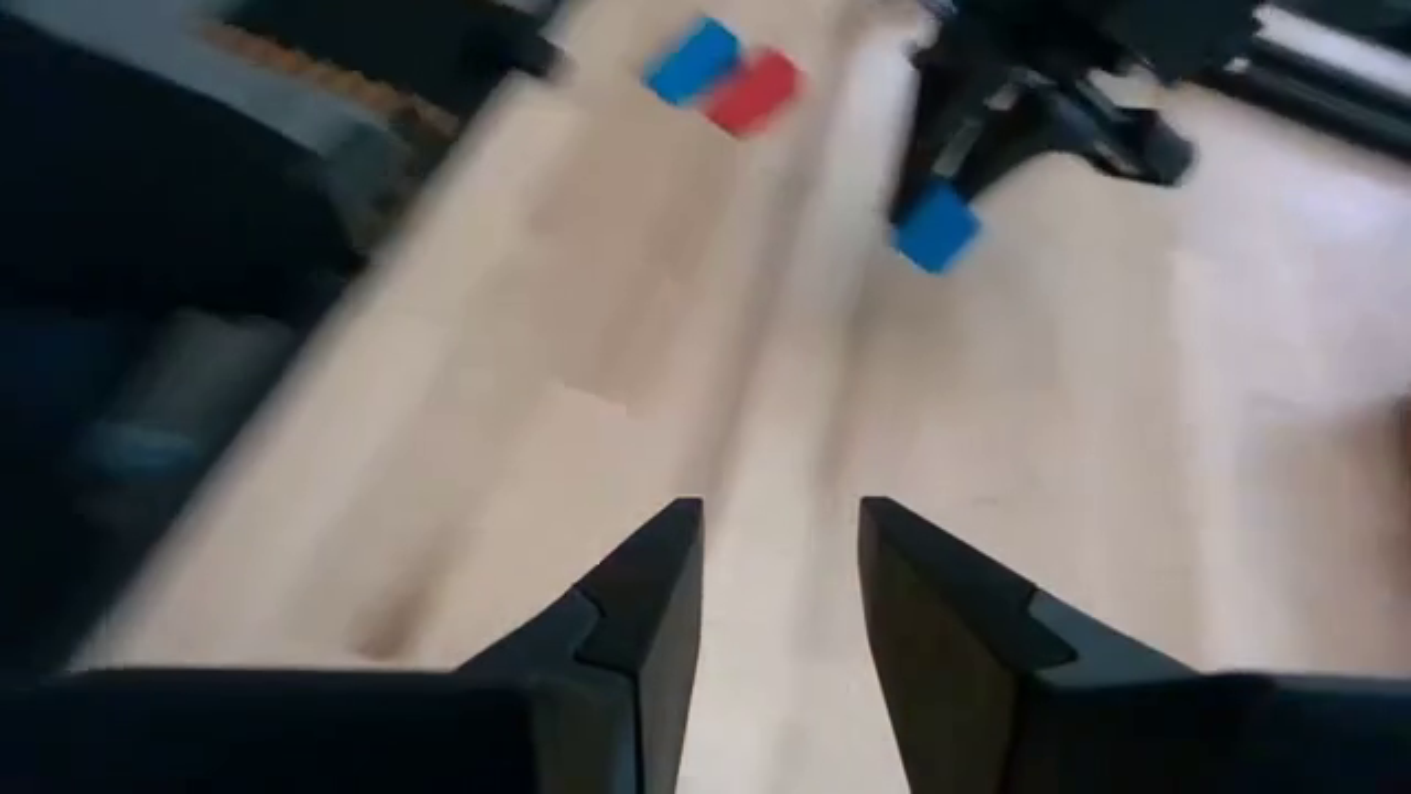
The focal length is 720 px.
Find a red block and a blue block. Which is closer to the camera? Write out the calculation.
Red block: at (757, 91), depth: about 43.6 cm
Blue block: at (938, 230), depth: about 32.5 cm
Comparison: 32.5 < 43.6
Closer: blue block
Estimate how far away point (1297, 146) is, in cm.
56.6
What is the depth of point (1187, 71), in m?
0.259
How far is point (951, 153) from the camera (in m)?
0.321
